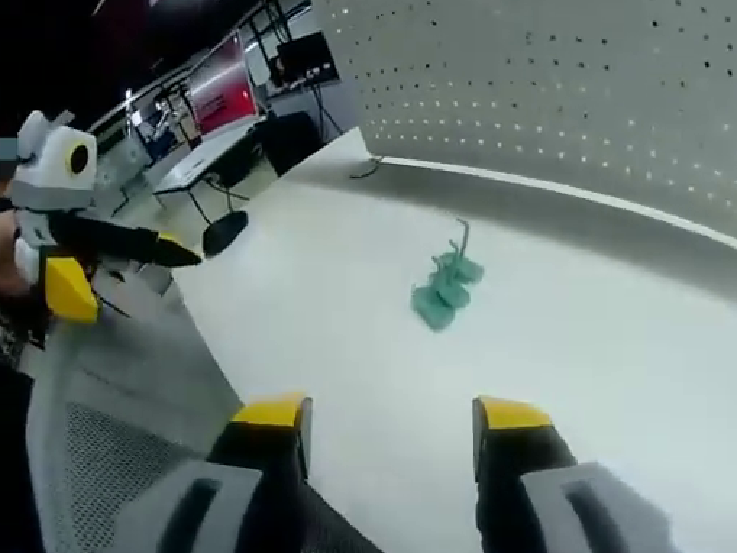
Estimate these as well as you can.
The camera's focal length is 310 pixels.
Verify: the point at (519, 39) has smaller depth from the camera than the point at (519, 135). Yep.
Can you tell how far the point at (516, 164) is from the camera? 12.4in.
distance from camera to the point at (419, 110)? 14.1in.
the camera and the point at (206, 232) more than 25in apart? Nope.
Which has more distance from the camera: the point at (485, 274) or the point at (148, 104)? The point at (148, 104).
